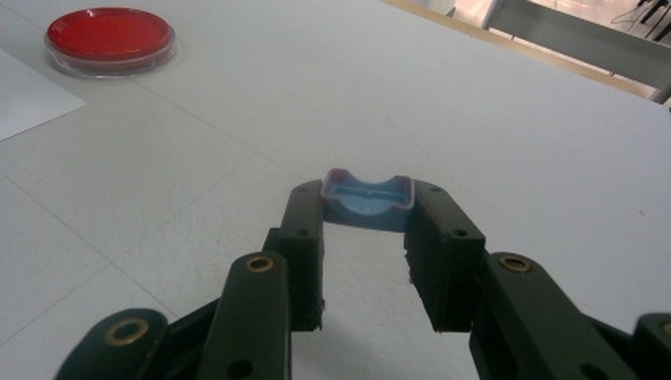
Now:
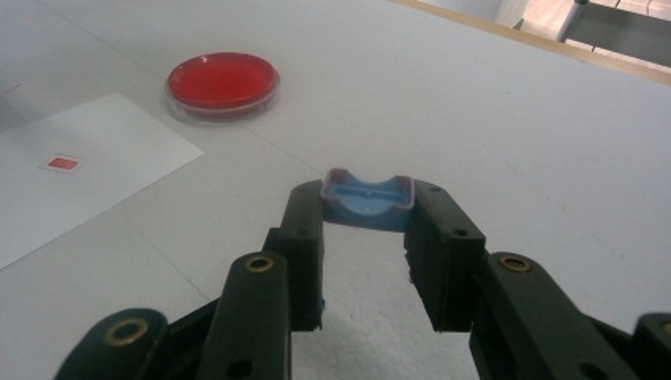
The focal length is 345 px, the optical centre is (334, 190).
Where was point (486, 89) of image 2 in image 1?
[384, 55]
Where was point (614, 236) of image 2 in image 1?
[470, 176]
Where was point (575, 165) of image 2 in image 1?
[450, 120]
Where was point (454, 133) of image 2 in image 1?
[346, 91]
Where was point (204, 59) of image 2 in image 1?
[91, 13]
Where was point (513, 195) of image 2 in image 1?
[390, 143]
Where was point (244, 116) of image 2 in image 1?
[135, 70]
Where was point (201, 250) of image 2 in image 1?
[72, 192]
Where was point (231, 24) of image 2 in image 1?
out of view
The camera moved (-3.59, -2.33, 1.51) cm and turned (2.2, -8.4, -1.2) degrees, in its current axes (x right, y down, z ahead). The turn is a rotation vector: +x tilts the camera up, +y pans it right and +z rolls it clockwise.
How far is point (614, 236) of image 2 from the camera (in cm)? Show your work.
Same point in image 1: (470, 176)
Lens distortion: small
With the camera's turn undone = (470, 176) rotated by (-2.2, 8.4, 1.2) degrees = (533, 192)
Shift in x = 533 - 614 = -81 px
Pixels from centre = 533 - 334 = 199 px
Depth = (focal length * move right - pixels from centre * move ahead) / shift = (345 * (-3.59) - 199 * 1.51) / (-81) = (-1238.55 - 300.49) / (-81) = -1539.04 / (-81) = 19.0 cm
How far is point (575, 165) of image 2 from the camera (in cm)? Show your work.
Same point in image 1: (450, 120)
Lens distortion: small
With the camera's turn undone = (450, 120) rotated by (-2.2, 8.4, 1.2) degrees = (510, 133)
Shift in x = 510 - 575 = -65 px
Pixels from centre = 510 - 334 = 176 px
Depth = (focal length * move right - pixels from centre * move ahead) / shift = (345 * (-3.59) - 176 * 1.51) / (-65) = (-1238.55 - 265.76) / (-65) = -1504.31 / (-65) = 23.1 cm
